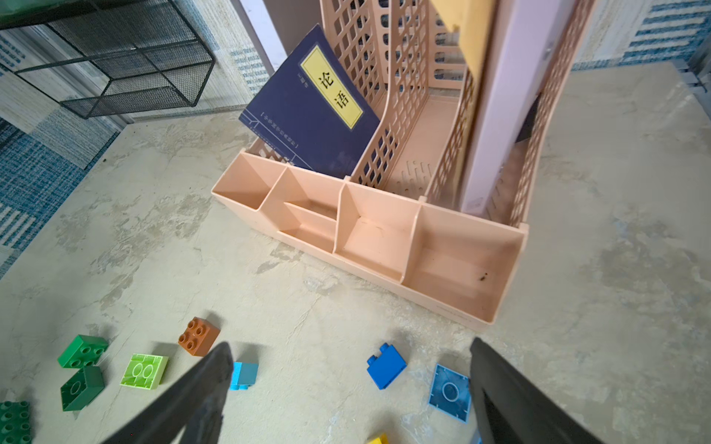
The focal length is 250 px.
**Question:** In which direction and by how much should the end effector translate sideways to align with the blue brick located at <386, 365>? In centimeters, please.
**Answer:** Right 3.0 cm

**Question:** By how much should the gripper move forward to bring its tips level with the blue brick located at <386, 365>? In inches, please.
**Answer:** 3.4 in

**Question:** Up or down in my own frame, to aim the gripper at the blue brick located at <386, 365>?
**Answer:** Down

